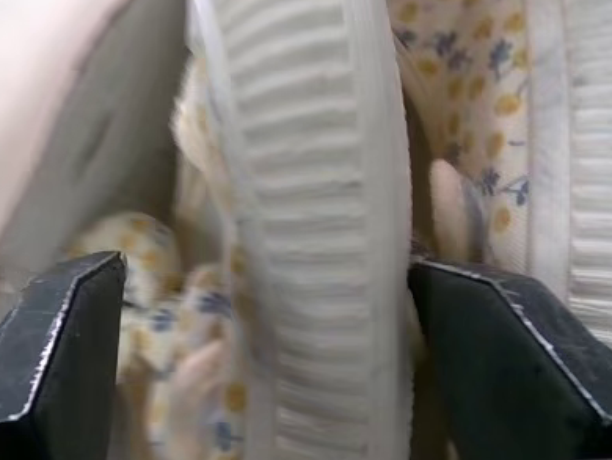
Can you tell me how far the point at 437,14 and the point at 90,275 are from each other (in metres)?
0.097

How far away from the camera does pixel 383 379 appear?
0.310ft

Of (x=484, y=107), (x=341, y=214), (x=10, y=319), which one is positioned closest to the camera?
(x=10, y=319)

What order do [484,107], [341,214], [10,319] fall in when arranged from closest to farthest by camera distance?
[10,319] → [341,214] → [484,107]

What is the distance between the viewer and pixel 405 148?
3.70 inches

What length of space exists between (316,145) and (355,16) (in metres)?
0.019

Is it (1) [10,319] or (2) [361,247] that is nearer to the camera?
(1) [10,319]

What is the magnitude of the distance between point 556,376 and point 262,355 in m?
0.045

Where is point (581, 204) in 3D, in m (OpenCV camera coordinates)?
(0.043, -0.004, 0.103)

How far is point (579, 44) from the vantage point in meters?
0.114

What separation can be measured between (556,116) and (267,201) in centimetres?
5.4

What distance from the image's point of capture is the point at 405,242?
96 mm

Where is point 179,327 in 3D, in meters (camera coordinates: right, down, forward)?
(-0.024, 0.019, 0.117)

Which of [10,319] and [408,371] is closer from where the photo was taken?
[10,319]

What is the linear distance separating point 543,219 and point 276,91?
4.8 centimetres

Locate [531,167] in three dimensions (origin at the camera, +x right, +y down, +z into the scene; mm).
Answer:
(37, -10, 110)

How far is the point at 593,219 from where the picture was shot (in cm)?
10.1

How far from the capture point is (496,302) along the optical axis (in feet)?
0.253

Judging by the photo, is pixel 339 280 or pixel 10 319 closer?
pixel 10 319

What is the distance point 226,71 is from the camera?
0.094 m

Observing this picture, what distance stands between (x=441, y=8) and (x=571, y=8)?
2.8 cm

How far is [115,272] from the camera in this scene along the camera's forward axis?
8.6 cm

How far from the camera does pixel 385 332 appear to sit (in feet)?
0.317
